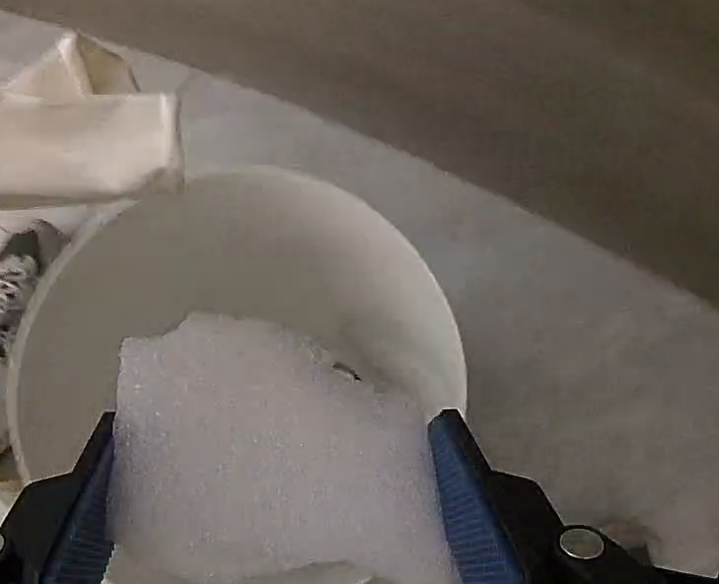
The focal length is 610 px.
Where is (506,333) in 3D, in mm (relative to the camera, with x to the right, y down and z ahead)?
(144, 41, 584)

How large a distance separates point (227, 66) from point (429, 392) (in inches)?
18.98

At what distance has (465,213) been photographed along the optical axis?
0.628 metres

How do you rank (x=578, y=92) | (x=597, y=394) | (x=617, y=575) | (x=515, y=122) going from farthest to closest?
(x=597, y=394), (x=515, y=122), (x=578, y=92), (x=617, y=575)

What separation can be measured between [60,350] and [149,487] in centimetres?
25.6

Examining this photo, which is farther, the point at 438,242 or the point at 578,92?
the point at 438,242

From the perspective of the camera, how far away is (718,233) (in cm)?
48.5

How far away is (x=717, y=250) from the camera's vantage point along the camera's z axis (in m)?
0.505

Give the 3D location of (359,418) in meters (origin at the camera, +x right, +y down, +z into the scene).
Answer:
(0.000, 0.027, 0.130)

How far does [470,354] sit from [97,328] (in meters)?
0.351

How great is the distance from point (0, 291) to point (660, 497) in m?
0.663

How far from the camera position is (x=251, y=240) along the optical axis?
38.6 centimetres

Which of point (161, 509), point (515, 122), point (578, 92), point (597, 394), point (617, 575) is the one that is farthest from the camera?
point (597, 394)

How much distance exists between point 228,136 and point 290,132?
0.071 metres

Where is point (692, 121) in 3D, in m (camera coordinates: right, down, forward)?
(0.254, -0.124, 0.397)

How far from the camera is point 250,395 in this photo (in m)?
0.126

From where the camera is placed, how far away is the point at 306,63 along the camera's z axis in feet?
1.922

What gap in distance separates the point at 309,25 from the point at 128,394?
0.487 metres

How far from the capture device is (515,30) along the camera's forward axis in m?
0.415

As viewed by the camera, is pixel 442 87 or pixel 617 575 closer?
pixel 617 575

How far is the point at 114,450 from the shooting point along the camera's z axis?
0.353 ft

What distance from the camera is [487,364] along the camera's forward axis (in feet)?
1.885

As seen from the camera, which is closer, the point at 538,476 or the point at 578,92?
the point at 578,92
